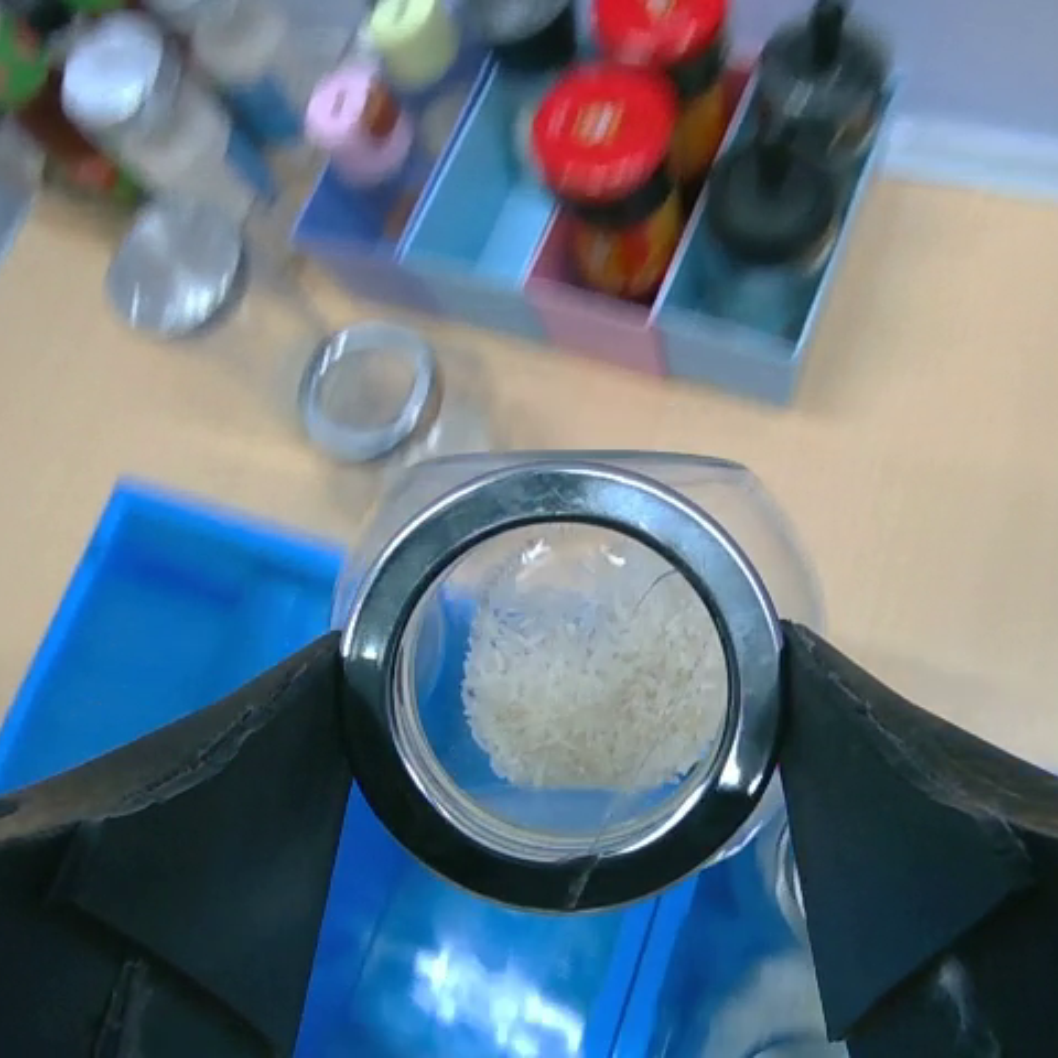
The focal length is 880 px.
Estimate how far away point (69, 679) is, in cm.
40.0
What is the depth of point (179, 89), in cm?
43.4
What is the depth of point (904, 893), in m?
0.08
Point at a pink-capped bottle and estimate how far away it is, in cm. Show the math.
Location: (358, 122)
Edge pixels: (326, 76), (390, 179)
Span in pixels = √((390 − 326)² + (179 − 76)²) = 121 px
True span ≈ 6.0 cm
Depth = focal length × true span ÷ span in pixels = 880 × 6.0 ÷ 121 = 43.6 cm
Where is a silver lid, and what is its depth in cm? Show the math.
Location: (177, 276)
Edge pixels: (149, 333), (213, 205)
Span in pixels = √((213 − 149)² + (333 − 205)²) = 143 px
True span ≈ 6.6 cm
Depth = focal length × true span ÷ span in pixels = 880 × 6.6 ÷ 143 = 40.6 cm
